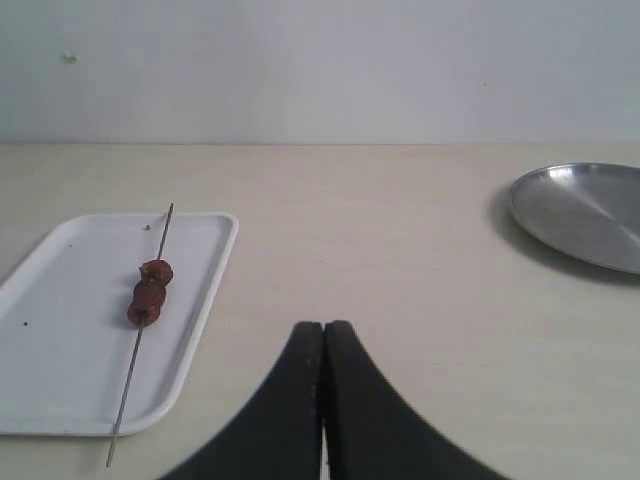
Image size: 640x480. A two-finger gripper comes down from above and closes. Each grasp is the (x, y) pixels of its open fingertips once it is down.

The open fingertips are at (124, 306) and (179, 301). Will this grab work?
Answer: Yes

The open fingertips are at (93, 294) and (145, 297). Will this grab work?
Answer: No

